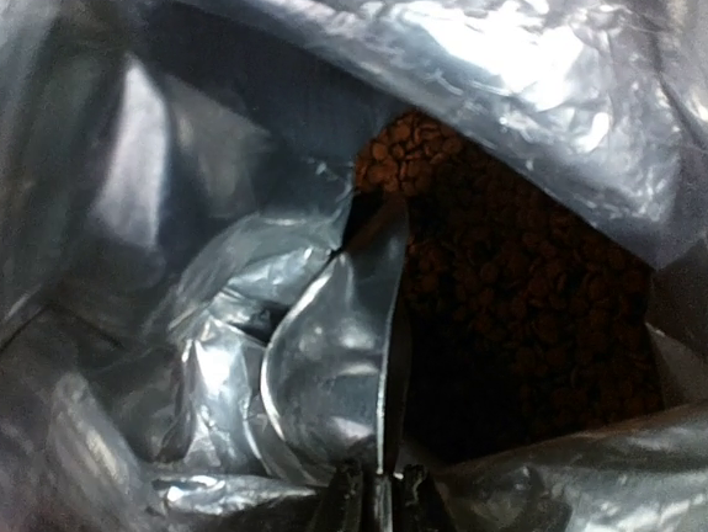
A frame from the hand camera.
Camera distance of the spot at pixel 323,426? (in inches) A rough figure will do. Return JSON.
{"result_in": 4}
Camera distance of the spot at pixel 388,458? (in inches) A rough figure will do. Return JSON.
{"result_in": 3}
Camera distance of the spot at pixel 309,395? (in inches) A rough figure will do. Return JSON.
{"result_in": 4}
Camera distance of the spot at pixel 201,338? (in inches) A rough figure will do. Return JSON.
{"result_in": 4}
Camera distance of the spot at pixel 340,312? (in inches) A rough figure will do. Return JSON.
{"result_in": 4}
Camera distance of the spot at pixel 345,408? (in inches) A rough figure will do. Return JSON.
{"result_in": 4}
